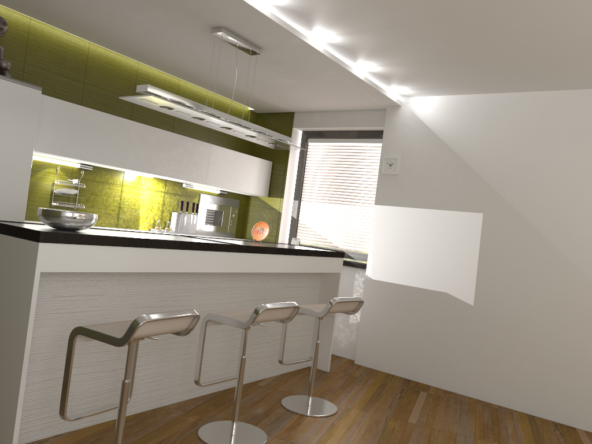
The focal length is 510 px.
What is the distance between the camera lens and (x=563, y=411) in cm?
416

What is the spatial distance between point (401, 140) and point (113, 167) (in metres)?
2.78

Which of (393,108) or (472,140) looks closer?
(472,140)

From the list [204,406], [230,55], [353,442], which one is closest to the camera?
[353,442]

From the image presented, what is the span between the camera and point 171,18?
3.64m

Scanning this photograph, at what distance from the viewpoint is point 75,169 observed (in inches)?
177

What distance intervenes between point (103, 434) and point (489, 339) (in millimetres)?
3242

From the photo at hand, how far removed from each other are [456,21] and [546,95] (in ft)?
5.30

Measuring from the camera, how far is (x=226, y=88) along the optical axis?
5401 millimetres

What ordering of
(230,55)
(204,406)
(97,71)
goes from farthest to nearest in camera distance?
(97,71) > (230,55) > (204,406)

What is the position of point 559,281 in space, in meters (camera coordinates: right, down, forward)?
(2.19, 0.49, 4.26)

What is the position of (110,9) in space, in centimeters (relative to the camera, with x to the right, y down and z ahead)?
(-131, -150, 361)

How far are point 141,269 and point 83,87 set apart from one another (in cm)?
233

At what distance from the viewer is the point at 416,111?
510 centimetres

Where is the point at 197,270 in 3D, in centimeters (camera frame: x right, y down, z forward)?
(-64, 31, 331)

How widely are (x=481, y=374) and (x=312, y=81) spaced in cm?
305

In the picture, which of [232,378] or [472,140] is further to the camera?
[472,140]

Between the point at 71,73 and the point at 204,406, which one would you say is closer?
the point at 204,406

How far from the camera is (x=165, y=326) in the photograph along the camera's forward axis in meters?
2.34

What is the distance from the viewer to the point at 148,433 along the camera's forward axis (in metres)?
3.00

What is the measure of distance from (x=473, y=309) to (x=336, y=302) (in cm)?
174

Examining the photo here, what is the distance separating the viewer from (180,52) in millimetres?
4374

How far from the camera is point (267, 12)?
3.38 meters
